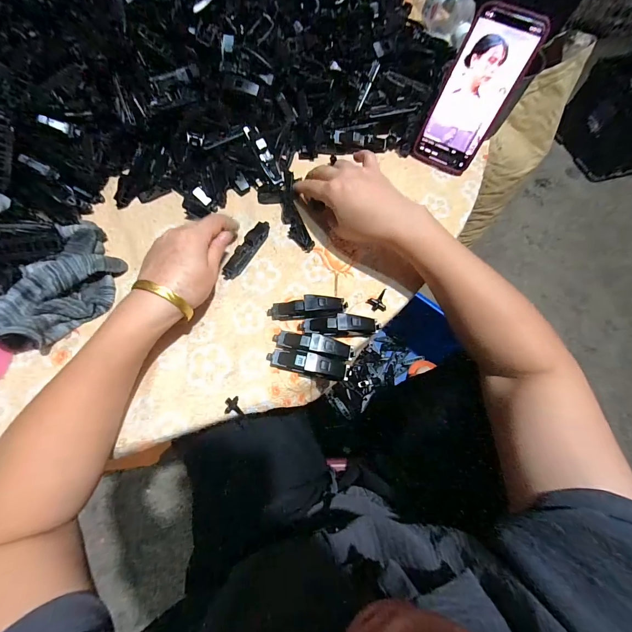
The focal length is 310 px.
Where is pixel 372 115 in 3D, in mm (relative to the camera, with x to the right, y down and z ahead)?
(74, -266, 402)

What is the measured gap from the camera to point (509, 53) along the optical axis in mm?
333

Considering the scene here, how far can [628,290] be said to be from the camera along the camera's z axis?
4.001ft

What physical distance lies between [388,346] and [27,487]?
1.007 meters

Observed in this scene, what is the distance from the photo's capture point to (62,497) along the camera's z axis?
22.6 centimetres

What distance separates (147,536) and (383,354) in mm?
892

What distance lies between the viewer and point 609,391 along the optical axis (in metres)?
1.245

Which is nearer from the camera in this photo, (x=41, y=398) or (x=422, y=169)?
(x=41, y=398)

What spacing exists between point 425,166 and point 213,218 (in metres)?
0.292

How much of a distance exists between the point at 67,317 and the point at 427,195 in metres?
0.432

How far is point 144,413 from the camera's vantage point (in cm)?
28.5

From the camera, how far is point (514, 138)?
0.778 metres

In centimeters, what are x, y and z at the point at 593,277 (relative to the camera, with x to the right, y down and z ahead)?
(105.5, -14.9, 121.3)

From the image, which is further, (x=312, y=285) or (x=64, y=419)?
(x=312, y=285)

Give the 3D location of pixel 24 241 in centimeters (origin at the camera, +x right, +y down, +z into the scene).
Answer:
(-30.6, -7.9, 31.1)

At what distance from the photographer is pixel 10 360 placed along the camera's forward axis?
290mm

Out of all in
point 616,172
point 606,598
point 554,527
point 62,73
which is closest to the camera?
point 606,598

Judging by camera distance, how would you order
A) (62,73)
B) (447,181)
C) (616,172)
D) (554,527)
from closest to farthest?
(554,527) → (62,73) → (447,181) → (616,172)

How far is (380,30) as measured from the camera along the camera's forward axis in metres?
0.382

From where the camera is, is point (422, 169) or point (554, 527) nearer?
point (554, 527)

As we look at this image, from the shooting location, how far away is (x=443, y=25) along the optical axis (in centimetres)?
49.3

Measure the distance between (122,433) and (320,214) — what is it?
1.024 ft

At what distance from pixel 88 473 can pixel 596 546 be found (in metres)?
0.354
